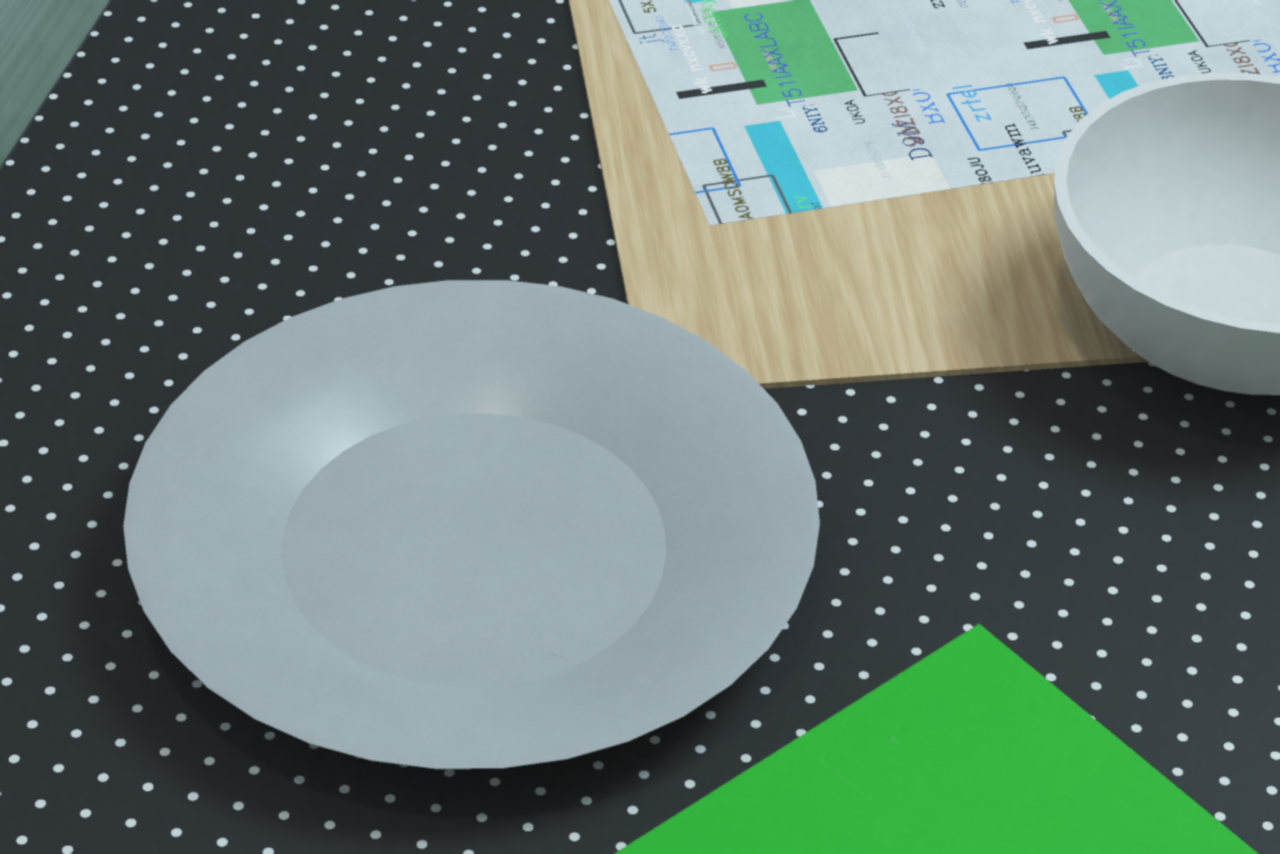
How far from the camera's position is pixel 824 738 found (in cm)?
62.6

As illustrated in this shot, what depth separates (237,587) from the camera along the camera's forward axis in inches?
26.24

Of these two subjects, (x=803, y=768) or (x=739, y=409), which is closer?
(x=803, y=768)

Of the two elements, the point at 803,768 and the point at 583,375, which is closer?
the point at 803,768

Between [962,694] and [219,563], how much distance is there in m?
0.172

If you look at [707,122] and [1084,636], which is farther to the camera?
[707,122]

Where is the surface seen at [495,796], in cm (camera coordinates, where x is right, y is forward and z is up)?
(-3.1, 63.9, -8.0)

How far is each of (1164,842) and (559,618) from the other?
0.484ft

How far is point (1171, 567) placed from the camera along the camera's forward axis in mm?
695

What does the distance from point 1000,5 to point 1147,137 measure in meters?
0.108

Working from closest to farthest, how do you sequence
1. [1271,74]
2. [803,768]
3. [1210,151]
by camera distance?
[803,768]
[1210,151]
[1271,74]

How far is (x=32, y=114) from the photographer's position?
124.2 cm

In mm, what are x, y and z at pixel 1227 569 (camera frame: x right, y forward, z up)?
(139, 695, -34)

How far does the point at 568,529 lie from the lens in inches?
27.21

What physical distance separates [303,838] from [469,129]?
25.2 centimetres

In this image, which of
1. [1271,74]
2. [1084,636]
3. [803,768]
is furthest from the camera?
[1271,74]

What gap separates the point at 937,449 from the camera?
723mm

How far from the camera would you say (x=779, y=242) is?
777 millimetres

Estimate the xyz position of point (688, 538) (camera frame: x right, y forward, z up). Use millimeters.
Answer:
(11, 686, -26)

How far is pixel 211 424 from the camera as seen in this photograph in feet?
2.293

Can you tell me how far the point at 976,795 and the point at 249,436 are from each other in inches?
7.84

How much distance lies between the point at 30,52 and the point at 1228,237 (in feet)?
2.037

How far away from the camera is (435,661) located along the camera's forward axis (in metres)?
0.659
